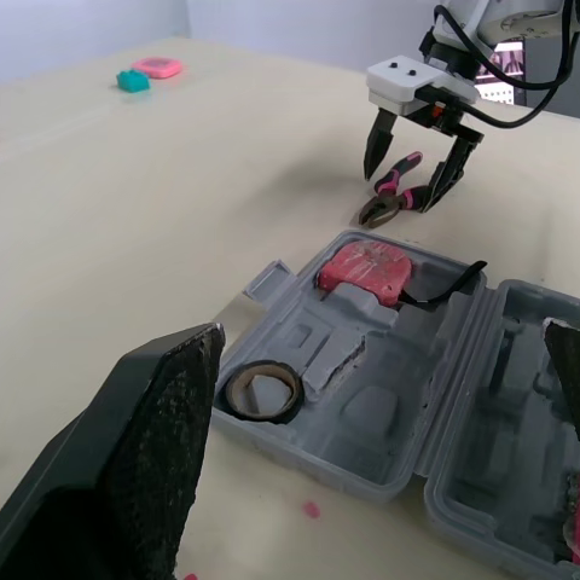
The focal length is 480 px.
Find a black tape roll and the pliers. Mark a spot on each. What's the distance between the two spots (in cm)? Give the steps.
Black tape roll: pixel (273, 369), depth ≈ 28.0 cm
Pliers: pixel (389, 202), depth ≈ 43.5 cm
Gap in the image plane ≈ 15.3 cm
Depth gap = 43.5 − 28.0 = 15.5 cm
Straight-line distance = √(gap in the image plane² + depth gap²) = √(15.3² + 15.5²) = 21.8 cm
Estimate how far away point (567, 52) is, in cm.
34.7
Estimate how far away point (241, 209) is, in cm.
43.2
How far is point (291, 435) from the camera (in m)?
0.249
